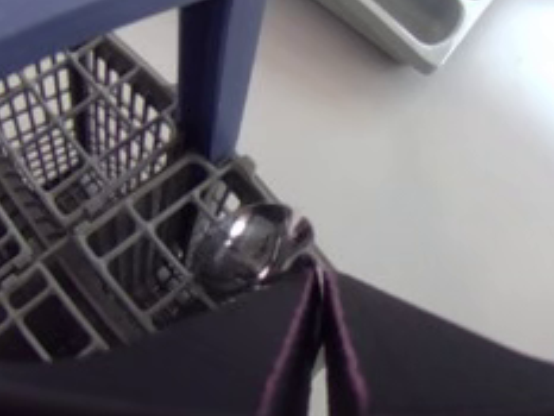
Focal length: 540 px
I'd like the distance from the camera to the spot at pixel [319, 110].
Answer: approximately 336 millimeters
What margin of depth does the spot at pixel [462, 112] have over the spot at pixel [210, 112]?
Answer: approximately 239 millimeters
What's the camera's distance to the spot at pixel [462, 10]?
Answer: approximately 364 millimeters
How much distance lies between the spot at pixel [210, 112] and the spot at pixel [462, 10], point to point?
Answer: approximately 307 millimeters
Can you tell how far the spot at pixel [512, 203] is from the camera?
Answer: approximately 344 millimeters
